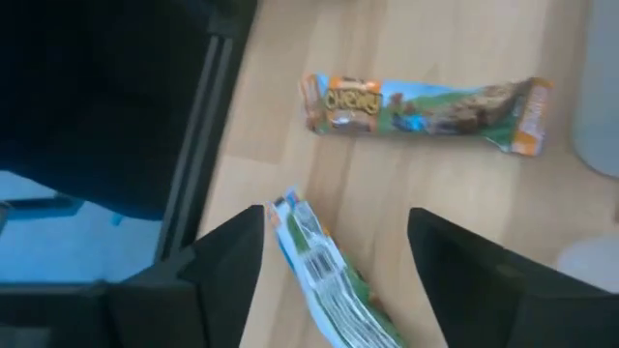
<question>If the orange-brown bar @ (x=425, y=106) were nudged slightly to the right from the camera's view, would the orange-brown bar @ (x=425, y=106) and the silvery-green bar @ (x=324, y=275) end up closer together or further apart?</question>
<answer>further apart</answer>
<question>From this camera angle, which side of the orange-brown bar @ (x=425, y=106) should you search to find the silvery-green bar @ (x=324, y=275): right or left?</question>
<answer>left</answer>
